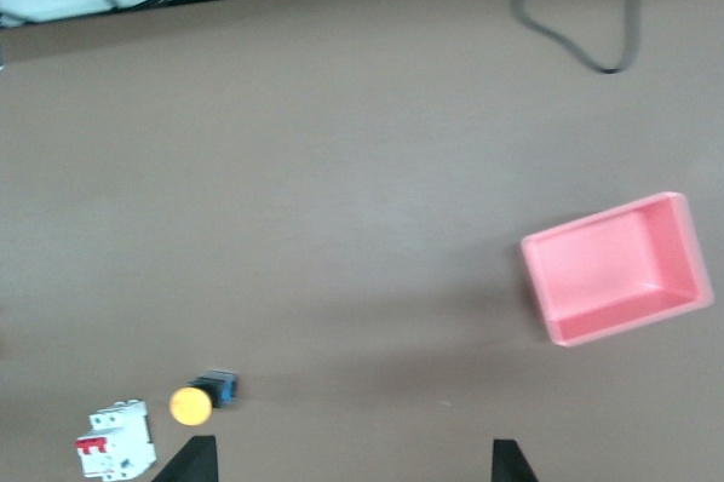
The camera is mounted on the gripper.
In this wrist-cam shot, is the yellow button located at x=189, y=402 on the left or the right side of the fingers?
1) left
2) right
1
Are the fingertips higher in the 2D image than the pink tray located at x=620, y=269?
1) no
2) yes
1
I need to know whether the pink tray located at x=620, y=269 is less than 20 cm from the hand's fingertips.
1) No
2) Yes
1
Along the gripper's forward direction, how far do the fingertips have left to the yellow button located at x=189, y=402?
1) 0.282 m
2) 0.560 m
1
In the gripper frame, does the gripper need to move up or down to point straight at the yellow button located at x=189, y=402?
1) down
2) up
1
